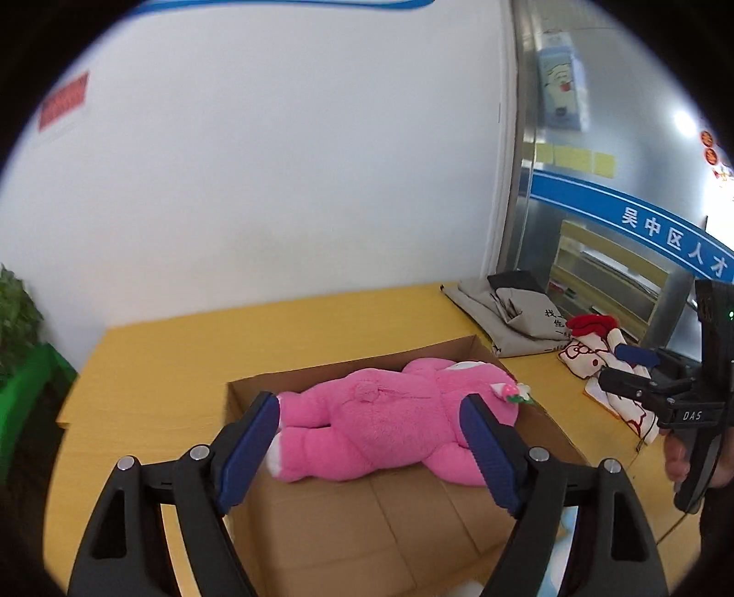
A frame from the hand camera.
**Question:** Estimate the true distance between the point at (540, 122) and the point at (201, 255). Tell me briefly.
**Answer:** Approximately 1.160 m.

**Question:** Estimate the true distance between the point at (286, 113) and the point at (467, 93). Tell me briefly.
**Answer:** Approximately 0.545 m.

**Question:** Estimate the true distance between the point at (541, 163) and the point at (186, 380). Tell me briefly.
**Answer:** Approximately 1.205 m.

